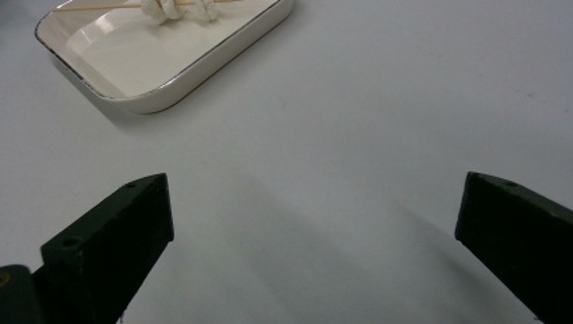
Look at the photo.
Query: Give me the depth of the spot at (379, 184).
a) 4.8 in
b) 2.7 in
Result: a)
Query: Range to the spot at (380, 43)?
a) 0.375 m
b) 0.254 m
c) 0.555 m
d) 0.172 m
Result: d)
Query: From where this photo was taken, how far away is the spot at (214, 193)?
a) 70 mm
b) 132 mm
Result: b)
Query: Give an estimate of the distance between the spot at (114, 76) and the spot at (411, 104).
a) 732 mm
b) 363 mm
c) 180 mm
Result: c)
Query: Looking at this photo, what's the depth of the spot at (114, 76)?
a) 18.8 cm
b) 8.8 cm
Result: a)
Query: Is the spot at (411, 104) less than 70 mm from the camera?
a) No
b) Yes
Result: a)
